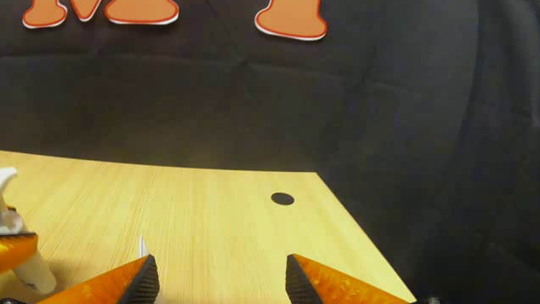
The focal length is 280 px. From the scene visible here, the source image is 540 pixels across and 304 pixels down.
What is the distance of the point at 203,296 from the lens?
0.302 meters

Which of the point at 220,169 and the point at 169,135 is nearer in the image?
the point at 169,135

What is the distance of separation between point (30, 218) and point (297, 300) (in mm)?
462

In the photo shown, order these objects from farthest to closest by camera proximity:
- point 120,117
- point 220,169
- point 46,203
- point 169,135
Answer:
point 220,169 → point 169,135 → point 120,117 → point 46,203

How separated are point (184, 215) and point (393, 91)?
1.870 feet

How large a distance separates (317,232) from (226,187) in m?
0.219

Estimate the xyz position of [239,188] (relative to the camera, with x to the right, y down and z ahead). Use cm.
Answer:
(-6.4, 8.9, 57.6)

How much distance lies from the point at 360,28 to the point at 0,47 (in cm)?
80.0

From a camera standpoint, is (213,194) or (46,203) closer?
(46,203)

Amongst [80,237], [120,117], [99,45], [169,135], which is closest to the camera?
[80,237]

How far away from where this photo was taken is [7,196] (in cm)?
33.6

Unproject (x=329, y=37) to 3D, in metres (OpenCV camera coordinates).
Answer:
(0.133, -0.265, 0.512)

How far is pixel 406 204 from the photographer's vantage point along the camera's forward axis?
0.703 metres

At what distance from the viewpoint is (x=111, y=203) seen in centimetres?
42.6

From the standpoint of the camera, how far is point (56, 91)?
426mm

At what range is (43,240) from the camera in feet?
0.955

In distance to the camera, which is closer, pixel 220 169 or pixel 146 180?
pixel 146 180

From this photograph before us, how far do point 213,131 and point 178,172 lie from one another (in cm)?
13.5

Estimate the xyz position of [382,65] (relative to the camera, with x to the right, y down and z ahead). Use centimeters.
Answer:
(27.2, -22.2, 57.3)

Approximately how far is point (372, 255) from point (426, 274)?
16.85 inches

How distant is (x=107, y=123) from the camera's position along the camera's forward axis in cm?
50.0

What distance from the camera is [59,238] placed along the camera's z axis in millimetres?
309

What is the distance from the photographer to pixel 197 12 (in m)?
0.424
